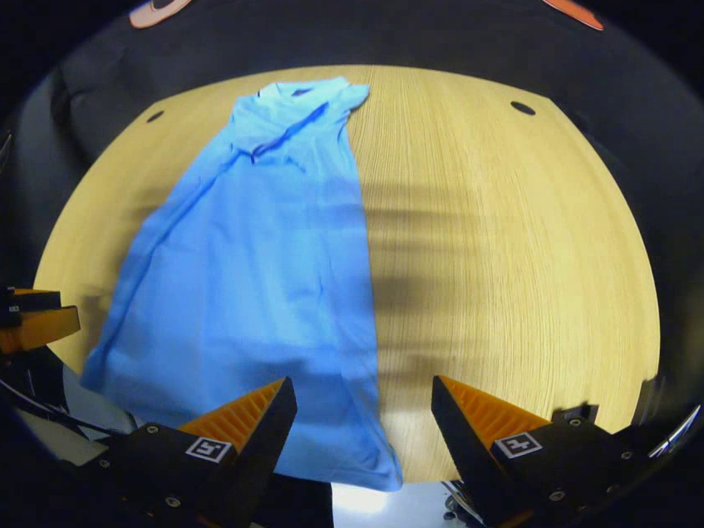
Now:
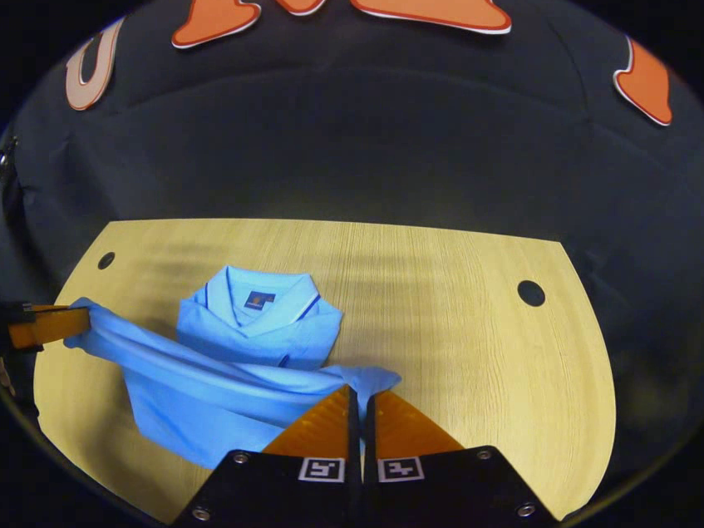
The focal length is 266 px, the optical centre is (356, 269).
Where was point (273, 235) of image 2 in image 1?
[311, 74]
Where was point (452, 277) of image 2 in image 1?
[455, 91]
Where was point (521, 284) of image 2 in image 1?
[513, 102]
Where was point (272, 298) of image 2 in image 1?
[311, 90]
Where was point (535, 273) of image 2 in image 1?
[526, 104]
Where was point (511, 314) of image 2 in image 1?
[510, 117]
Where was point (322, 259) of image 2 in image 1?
[352, 80]
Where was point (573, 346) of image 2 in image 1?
[566, 146]
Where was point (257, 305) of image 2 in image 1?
[299, 94]
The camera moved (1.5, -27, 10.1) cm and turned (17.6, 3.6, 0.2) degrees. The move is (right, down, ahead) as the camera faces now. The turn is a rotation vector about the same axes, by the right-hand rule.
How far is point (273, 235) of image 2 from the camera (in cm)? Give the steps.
Same point in image 1: (311, 74)
Lens distortion: too large to triangulate
Depth by eye ≈ 45.5 cm
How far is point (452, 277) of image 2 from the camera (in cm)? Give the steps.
Same point in image 1: (455, 91)
Lens distortion: too large to triangulate
Depth by eye ≈ 39.1 cm
